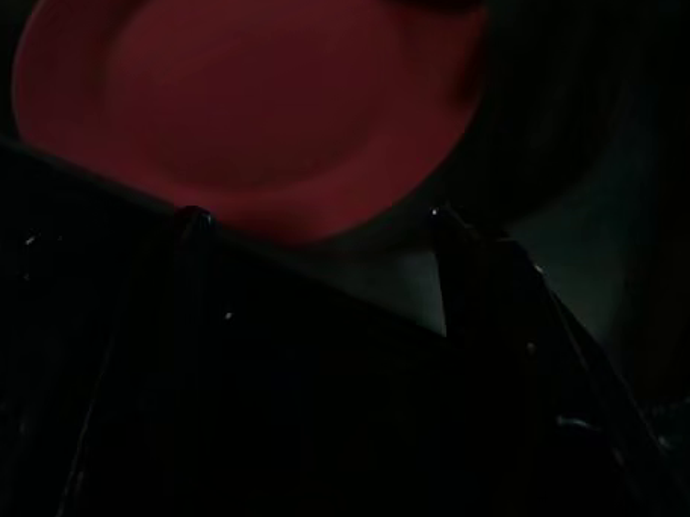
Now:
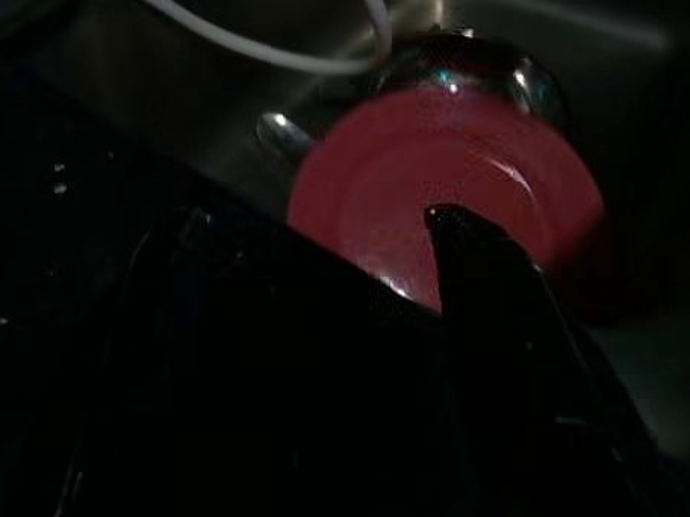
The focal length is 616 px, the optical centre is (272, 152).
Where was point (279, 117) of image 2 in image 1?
hidden
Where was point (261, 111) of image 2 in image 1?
hidden
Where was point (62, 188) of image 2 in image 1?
out of view
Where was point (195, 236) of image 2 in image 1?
on the gripper
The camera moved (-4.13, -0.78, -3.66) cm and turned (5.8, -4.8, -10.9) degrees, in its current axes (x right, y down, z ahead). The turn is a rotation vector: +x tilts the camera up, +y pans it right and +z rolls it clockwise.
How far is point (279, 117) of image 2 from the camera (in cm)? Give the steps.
In image 1: hidden, so can't triangulate
Depth ≈ 53.6 cm
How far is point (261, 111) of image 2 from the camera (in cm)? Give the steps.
In image 1: hidden, so can't triangulate
Depth ≈ 53.5 cm
